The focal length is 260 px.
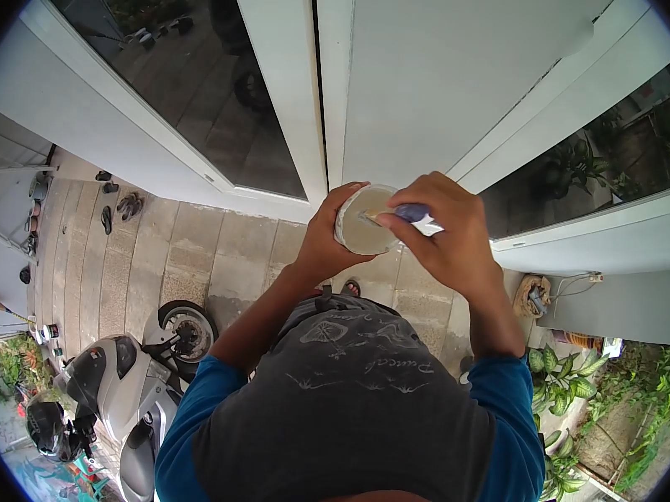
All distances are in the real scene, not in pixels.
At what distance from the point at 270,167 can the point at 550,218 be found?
220.6 centimetres

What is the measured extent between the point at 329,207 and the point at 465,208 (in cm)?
17.6

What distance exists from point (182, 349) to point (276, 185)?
1146mm

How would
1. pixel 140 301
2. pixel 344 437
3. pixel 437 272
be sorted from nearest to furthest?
pixel 344 437, pixel 437 272, pixel 140 301

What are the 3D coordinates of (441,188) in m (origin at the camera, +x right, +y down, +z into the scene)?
(0.095, -0.055, 0.211)

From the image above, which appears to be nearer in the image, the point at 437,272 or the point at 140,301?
the point at 437,272

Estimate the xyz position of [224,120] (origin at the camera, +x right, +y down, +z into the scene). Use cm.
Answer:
(-79.8, -94.3, 156.4)

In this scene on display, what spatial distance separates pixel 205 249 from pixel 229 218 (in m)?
0.261

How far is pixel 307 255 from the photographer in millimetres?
358

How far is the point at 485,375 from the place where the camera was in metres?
0.308

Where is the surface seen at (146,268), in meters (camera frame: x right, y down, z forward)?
(-1.387, 0.128, 1.521)

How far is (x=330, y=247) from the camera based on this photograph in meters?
0.337

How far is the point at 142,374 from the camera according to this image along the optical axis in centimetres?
79.8

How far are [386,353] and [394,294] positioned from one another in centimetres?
128.2

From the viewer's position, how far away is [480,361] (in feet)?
1.110

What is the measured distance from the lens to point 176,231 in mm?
1535

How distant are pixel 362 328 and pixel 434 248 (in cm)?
18.7

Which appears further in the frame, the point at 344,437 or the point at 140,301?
the point at 140,301

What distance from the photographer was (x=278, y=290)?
37.9 cm

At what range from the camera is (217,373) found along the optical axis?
0.322 metres

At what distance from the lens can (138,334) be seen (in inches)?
59.00

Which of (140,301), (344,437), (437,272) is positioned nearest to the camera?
(344,437)
